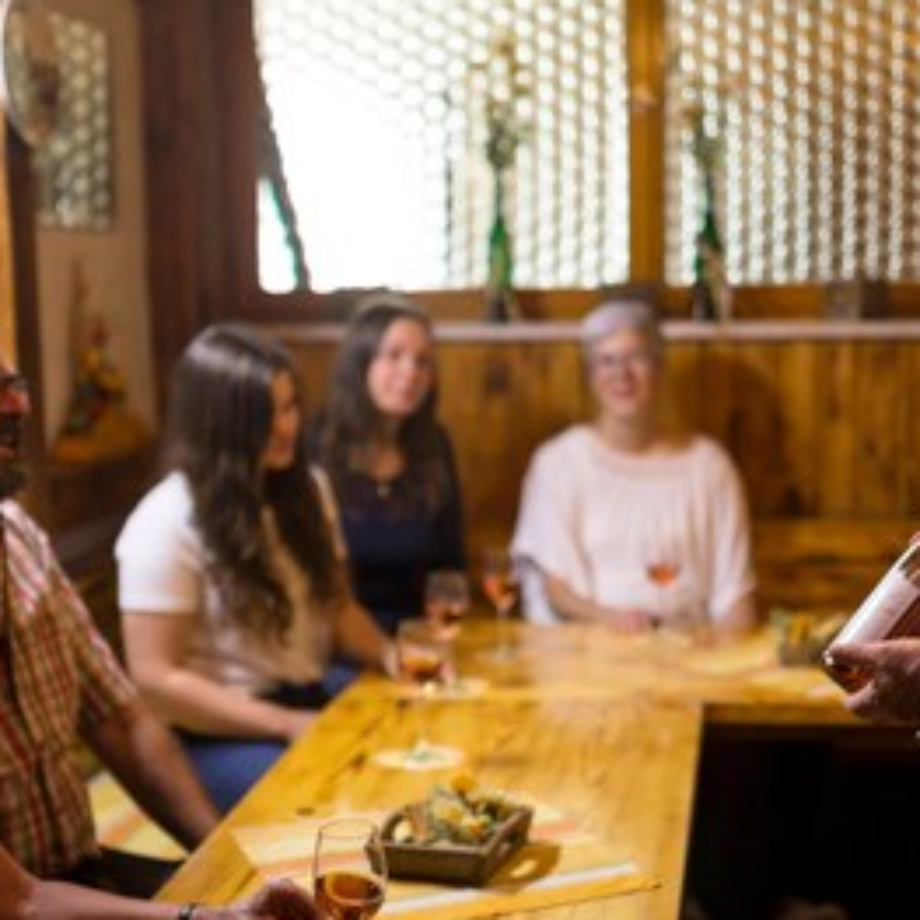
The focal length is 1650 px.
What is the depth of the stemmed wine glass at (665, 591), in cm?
348.0
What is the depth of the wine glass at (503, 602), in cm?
326.1
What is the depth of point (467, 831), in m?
2.00
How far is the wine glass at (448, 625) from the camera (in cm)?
300.0
